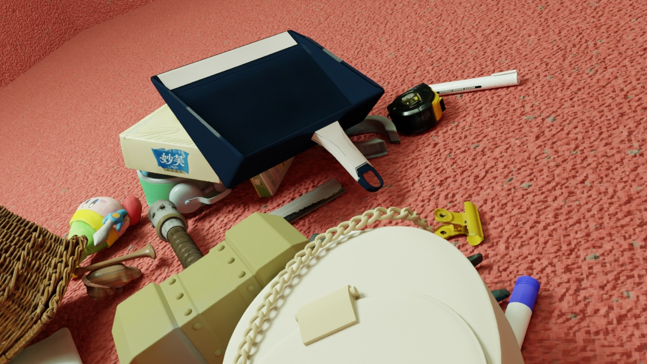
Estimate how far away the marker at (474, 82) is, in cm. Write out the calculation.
Edges: (433, 91), (518, 76)
True size across the line of sight: about 11.8 cm
Size in the image = sqrt((518 - 433)^2 + (91 - 76)^2) = 86 px
Focal length: about 530 px
Depth = focal length * true size / size in the image = 530 * 11.8 / 86 = 72.7 cm
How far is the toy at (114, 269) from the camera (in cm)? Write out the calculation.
Edges: (82, 281), (155, 255)
True size across the line of sight: about 10.2 cm
Size in the image = sqrt((155 - 82)^2 + (281 - 255)^2) = 77 px
Depth = focal length * true size / size in the image = 530 * 10.2 / 77 = 70.2 cm
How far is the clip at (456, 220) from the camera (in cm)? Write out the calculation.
Edges: (434, 232), (483, 232)
True size across the line of sight: about 4.9 cm
Size in the image = 483 - 434 = 49 px
Depth = focal length * true size / size in the image = 530 * 4.9 / 49 = 53.0 cm
